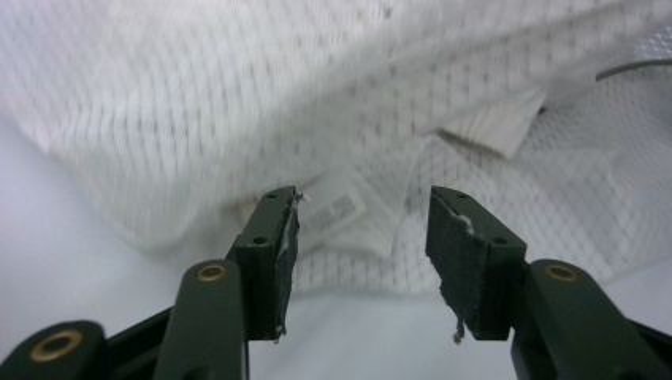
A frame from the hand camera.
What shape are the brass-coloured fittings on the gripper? The brass-coloured fittings are round, like rings.
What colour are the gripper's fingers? The gripper's fingers are black.
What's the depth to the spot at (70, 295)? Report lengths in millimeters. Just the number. 150
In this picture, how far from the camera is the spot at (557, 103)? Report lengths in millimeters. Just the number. 220
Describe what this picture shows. Two worn gripper fingers are held open above a crumpled, perforated white material with a printed tag on it, lying on a pale surface.
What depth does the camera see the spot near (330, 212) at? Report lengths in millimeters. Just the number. 163
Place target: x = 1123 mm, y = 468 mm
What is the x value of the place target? The x value of the place target is 1123 mm.
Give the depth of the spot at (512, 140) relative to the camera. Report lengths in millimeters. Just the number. 198
